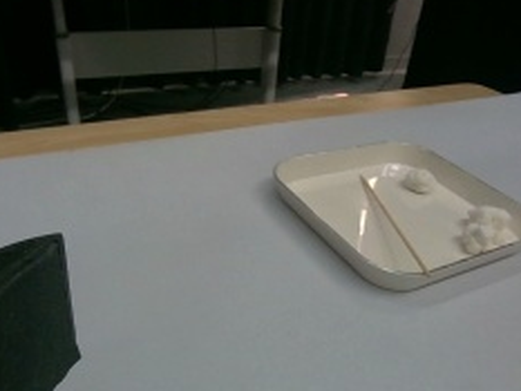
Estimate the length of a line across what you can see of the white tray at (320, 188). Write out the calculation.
Physical span ≈ 15.6 cm
Opposite edges: (300, 156), (483, 265)
Apparent span = √((483 − 300)² + (265 − 156)²) = 213 px
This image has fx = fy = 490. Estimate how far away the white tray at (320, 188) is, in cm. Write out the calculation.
Distance = focal length × physical span / apparent span = 490 × 15.6 / 213 = 35.9 cm
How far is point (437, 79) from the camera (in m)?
1.453
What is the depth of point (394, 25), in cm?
263.9
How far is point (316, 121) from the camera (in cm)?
49.3
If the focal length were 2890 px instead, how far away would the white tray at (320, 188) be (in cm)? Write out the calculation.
Distance = focal length × physical span / apparent span = 2890 × 15.6 / 213 = 211.7 cm
